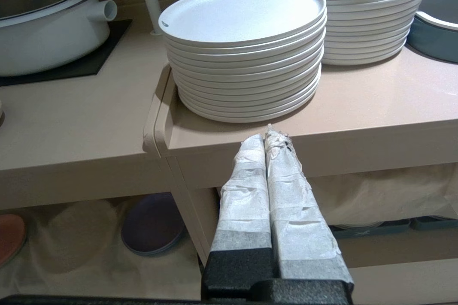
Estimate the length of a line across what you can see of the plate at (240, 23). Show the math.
True size ≈ 20.2 cm
Opposite edges: (159, 23), (313, 23)
Size in the image = 313 - 159 = 154 px
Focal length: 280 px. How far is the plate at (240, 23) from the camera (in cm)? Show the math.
Distance from the camera = focal length * true size / size in the image = 280 * 20.2 / 154 = 36.7 cm
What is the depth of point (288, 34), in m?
0.318
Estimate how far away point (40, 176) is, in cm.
40.0
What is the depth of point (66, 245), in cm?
77.1
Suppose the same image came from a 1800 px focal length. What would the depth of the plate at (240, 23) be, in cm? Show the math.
Distance from the camera = focal length * true size / size in the image = 1800 * 20.2 / 154 = 236.1 cm
